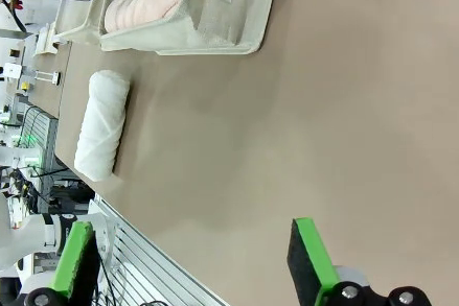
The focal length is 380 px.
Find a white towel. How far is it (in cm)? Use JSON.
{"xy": [104, 121], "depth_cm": 70.7}
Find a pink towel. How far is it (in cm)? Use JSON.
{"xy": [129, 12], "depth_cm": 52.2}
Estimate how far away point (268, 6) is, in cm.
43.6
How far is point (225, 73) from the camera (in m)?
0.506
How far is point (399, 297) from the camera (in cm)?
9.8
